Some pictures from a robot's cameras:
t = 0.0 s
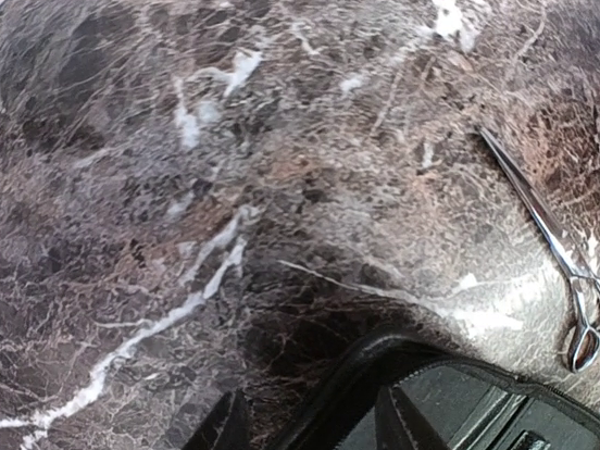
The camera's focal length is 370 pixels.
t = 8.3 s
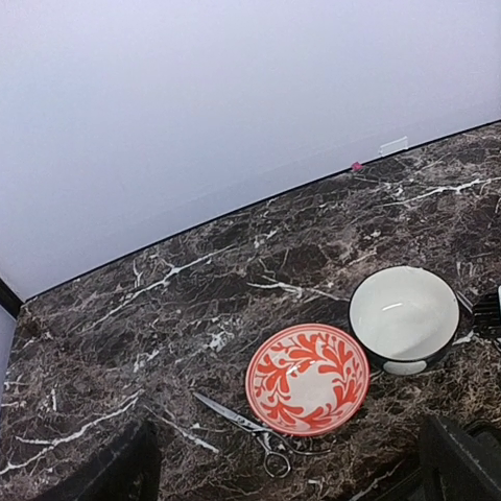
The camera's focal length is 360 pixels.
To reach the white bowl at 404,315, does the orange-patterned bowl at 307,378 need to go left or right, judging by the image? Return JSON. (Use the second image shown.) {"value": "right"}
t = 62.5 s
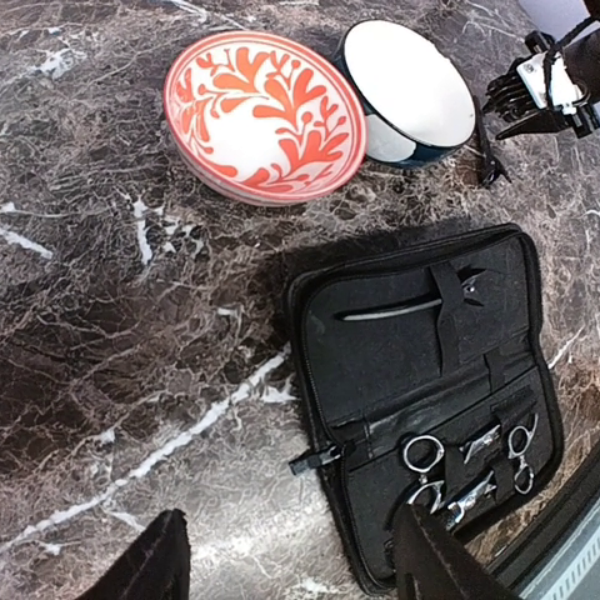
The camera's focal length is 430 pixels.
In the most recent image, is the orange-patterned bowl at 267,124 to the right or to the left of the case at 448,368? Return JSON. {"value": "left"}
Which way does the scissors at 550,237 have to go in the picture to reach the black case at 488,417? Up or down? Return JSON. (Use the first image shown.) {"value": "down"}
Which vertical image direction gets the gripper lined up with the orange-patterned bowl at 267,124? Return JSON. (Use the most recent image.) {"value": "up"}
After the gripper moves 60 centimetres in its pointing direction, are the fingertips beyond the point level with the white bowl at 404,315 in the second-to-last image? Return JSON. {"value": true}
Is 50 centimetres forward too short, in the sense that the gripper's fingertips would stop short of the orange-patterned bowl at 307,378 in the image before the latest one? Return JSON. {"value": false}
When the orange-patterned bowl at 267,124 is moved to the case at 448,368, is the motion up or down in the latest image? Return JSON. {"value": "down"}
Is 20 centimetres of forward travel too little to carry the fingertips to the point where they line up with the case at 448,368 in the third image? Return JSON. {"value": false}
